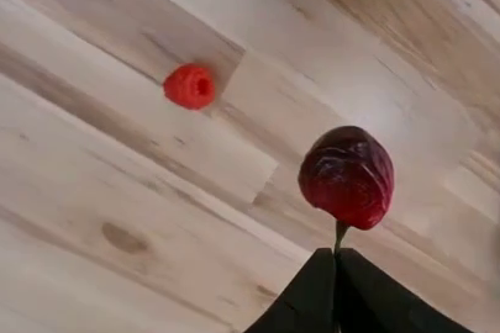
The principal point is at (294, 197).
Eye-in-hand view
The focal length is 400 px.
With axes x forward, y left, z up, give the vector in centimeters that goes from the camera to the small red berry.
[20.3, 5.6, 5.6]
